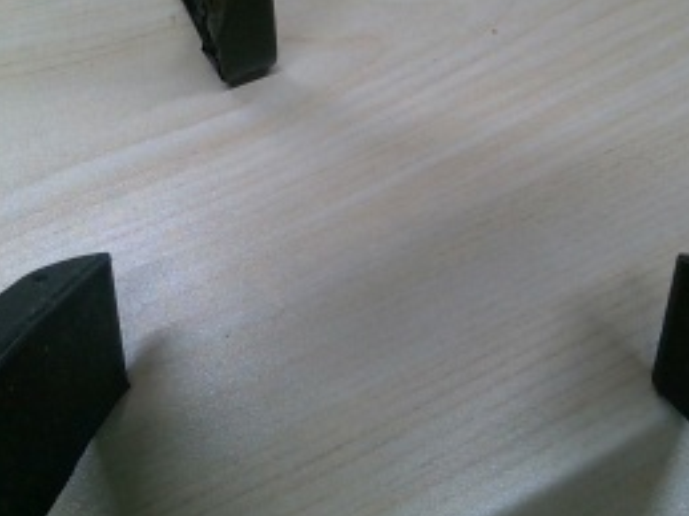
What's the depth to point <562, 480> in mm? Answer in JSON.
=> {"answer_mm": 94}
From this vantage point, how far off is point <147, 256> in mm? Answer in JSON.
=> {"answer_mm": 111}
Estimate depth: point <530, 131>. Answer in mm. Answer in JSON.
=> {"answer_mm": 123}
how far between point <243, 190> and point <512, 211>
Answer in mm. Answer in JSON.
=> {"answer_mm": 54}
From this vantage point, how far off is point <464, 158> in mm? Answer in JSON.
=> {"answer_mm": 120}
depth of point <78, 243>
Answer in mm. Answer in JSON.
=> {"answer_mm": 112}
